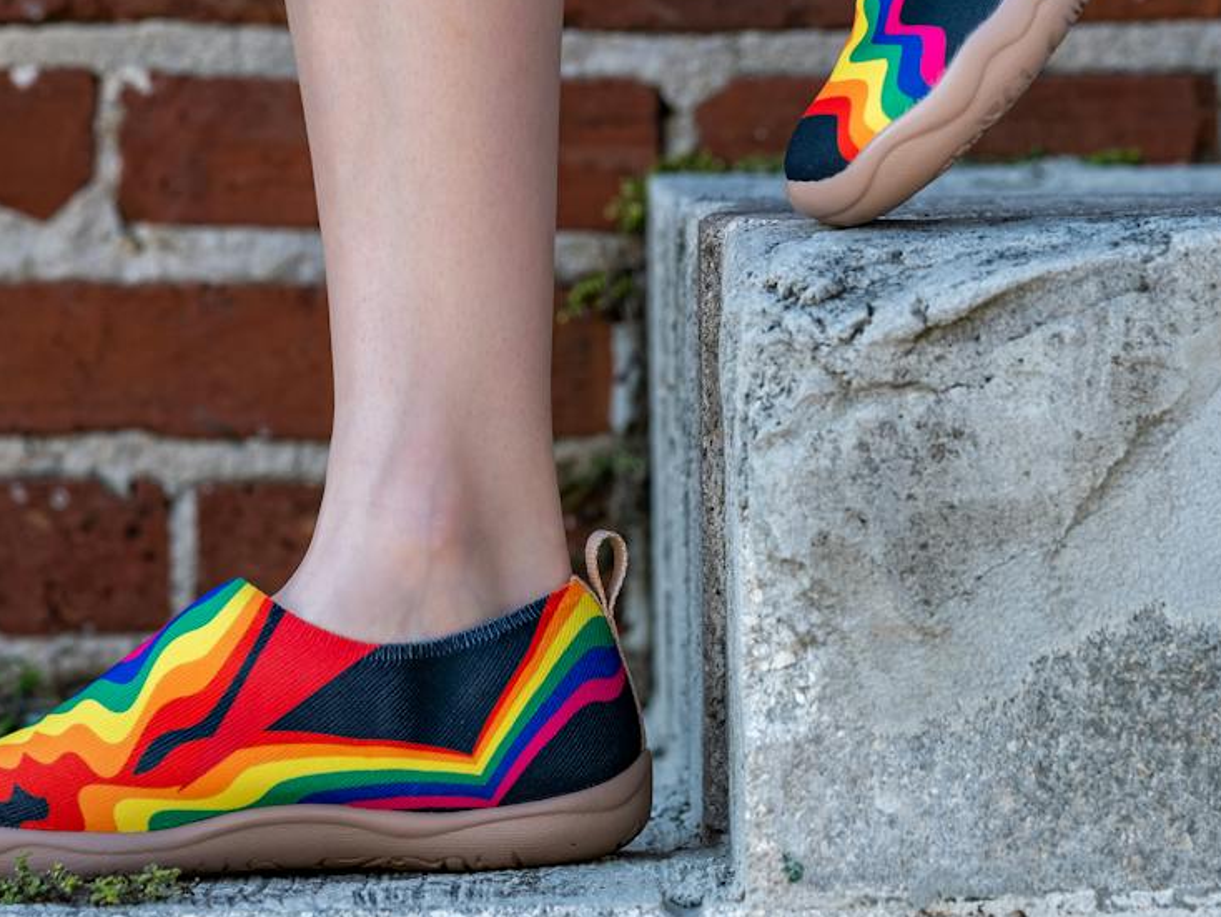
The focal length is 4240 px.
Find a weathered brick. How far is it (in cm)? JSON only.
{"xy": [273, 150], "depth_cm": 164.6}
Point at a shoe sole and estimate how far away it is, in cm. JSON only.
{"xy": [263, 842], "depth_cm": 127.5}
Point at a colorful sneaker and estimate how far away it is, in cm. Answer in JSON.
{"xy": [288, 751], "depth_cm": 127.0}
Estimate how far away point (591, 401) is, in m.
1.664
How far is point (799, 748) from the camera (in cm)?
122.1
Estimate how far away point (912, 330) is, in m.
1.217
